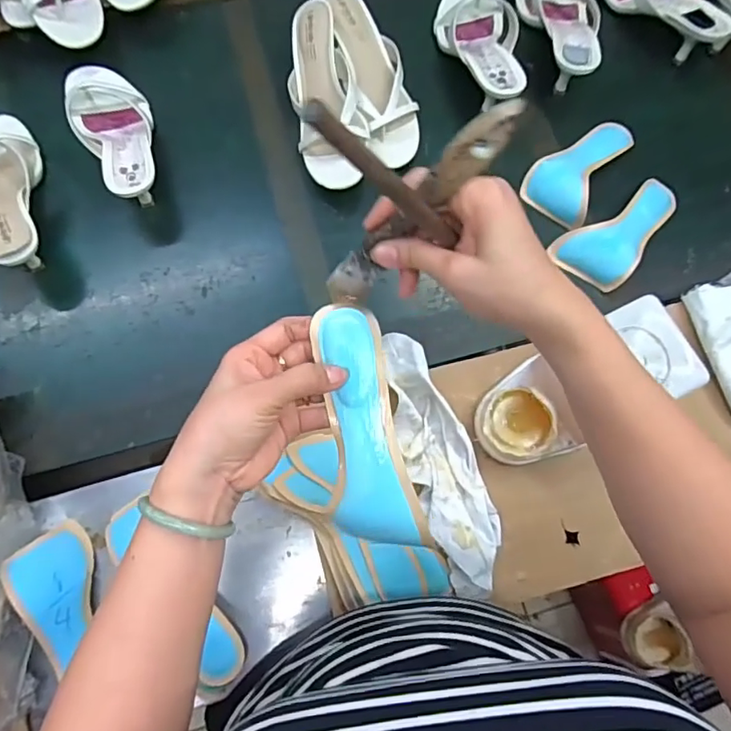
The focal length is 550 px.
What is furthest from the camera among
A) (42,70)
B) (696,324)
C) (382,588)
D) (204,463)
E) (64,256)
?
(42,70)

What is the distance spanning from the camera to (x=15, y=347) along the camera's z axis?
2.032 ft

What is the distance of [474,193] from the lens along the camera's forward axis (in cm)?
29.8

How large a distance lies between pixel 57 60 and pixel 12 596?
67.0 centimetres

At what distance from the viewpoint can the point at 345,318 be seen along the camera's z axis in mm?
362

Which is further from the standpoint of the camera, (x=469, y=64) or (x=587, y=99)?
(x=587, y=99)

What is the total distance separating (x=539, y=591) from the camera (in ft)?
1.751

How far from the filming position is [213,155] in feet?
2.293

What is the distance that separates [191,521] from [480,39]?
738 mm

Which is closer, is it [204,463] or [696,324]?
[204,463]

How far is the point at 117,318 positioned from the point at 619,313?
1.752 ft

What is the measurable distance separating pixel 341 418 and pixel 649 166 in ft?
1.951

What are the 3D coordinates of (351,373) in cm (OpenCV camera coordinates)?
(-0.9, 0.6, 35.9)

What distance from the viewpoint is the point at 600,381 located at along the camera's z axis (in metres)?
0.312

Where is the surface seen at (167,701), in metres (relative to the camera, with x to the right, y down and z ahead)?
(-0.112, 0.191, 0.310)

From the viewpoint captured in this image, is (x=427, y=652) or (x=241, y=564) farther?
(x=241, y=564)

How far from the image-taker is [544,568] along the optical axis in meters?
0.540

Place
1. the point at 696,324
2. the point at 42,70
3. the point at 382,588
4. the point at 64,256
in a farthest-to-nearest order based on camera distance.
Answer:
the point at 42,70 → the point at 64,256 → the point at 696,324 → the point at 382,588

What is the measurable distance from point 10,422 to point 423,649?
0.501 m

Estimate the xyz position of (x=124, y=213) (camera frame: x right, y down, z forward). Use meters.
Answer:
(-0.299, -0.188, 0.677)

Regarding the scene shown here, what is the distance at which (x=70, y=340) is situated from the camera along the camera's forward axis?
24.31 inches

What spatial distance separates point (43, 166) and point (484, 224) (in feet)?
2.089

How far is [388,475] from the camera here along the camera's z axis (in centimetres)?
35.5
